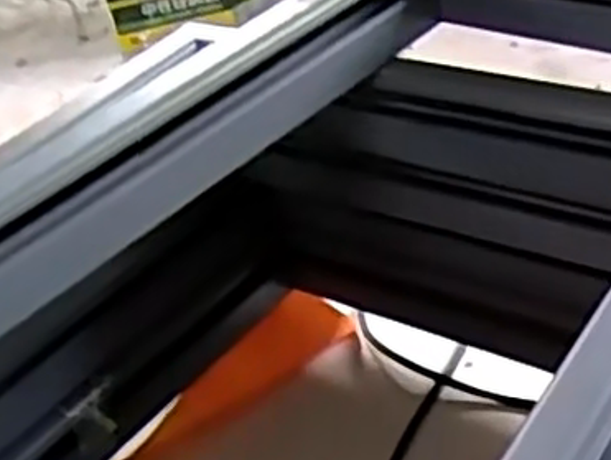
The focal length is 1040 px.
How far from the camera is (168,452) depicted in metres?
0.999

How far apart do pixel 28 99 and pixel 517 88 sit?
1080 millimetres

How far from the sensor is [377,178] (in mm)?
927

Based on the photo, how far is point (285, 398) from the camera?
106.9cm

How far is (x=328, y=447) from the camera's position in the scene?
1003mm

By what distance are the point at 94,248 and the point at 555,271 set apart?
1.315ft

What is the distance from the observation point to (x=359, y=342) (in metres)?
1.113

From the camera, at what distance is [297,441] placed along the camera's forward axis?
1.013m

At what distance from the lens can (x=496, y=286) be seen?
94.2 centimetres

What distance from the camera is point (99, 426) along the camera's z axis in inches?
36.26

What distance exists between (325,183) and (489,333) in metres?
0.210

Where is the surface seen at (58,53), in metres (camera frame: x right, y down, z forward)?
(-0.410, -0.293, 1.877)

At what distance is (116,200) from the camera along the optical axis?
69.3 centimetres

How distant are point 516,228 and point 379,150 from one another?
5.32 inches

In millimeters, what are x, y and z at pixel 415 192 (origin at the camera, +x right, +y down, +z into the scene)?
(96, -32, 901)

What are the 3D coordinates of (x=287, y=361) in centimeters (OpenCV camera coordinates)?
(-1.8, 13.9, 109.9)

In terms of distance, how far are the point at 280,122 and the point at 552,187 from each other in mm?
219
